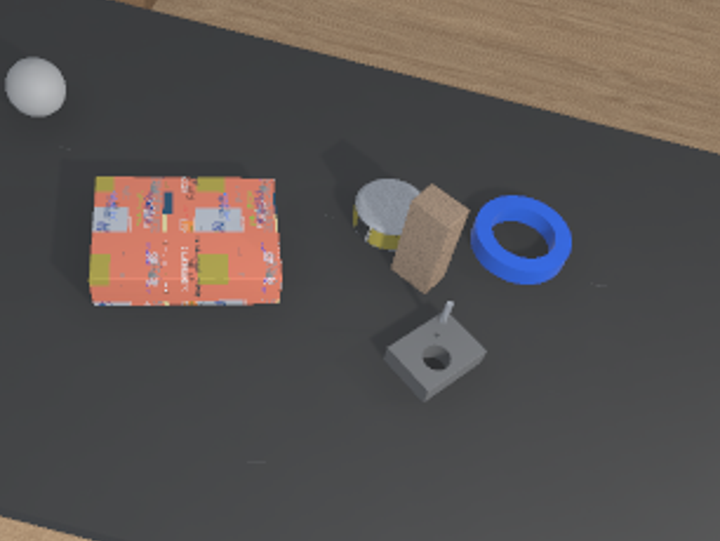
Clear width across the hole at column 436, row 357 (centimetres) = 3.0
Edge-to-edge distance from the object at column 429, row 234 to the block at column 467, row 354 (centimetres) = 3.8
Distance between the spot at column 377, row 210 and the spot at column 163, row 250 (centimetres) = 24.5
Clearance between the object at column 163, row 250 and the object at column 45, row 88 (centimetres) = 13.7
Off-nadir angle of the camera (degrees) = 38
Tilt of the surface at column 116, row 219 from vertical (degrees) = 90
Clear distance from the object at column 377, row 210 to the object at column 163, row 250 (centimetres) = 9.3
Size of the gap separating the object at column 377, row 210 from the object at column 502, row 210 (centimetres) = 5.7
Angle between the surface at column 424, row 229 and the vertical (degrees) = 1
